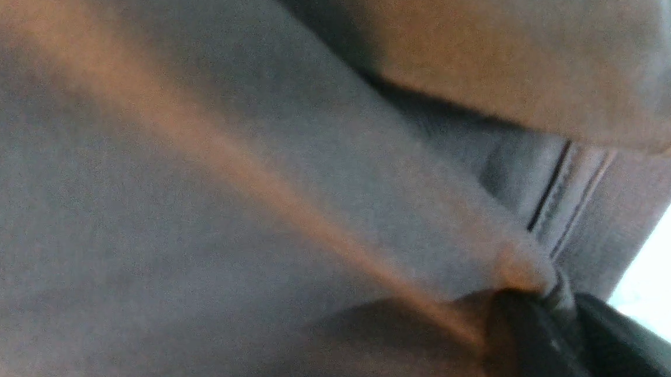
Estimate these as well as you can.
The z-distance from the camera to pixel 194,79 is 3.7 inches.
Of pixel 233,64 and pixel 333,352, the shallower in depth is pixel 233,64.
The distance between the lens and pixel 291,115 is 3.8 inches.
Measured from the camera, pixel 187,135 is 3.8 inches away.
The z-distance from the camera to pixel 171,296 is 4.2 inches.
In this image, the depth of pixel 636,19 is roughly 4.0 inches.
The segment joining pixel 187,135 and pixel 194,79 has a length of 0.4 inches.
